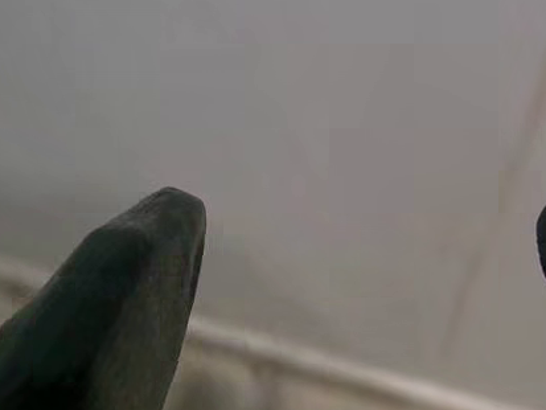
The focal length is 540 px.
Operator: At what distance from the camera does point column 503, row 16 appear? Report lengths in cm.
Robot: 23.0 centimetres
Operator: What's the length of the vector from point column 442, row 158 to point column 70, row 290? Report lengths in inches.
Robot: 11.0 inches
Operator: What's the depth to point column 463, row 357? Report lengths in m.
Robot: 0.514 metres
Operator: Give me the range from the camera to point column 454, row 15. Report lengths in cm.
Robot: 23.8 centimetres
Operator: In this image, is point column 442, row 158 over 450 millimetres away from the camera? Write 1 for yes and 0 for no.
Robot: 0
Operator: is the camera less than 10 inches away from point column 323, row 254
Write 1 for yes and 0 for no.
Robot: 0
